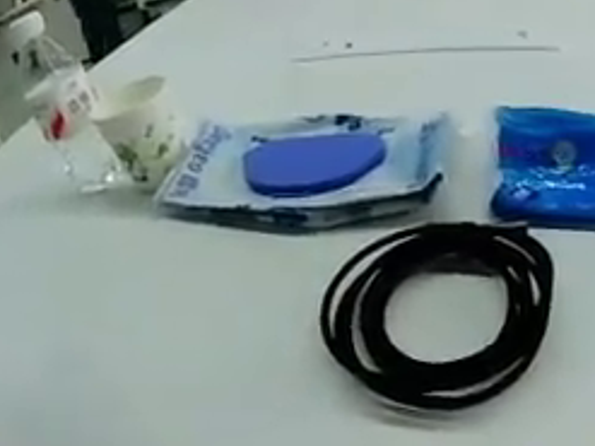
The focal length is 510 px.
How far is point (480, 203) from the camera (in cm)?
29.8
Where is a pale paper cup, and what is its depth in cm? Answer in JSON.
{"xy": [136, 116], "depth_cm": 36.8}
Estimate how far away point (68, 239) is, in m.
0.405
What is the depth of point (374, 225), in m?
0.310
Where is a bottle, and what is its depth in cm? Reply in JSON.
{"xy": [66, 97], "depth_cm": 39.1}
